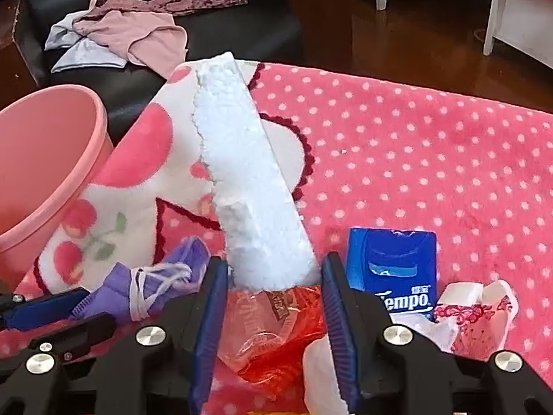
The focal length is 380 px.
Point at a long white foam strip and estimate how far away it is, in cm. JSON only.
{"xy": [248, 181], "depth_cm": 13.5}
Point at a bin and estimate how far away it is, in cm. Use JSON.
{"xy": [22, 181], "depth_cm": 41.0}
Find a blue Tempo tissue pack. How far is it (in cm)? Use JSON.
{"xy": [394, 267], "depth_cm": 19.5}
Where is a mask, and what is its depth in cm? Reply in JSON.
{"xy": [156, 285], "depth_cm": 20.7}
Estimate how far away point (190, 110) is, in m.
0.34
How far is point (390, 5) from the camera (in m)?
1.52
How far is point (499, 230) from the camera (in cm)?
22.6
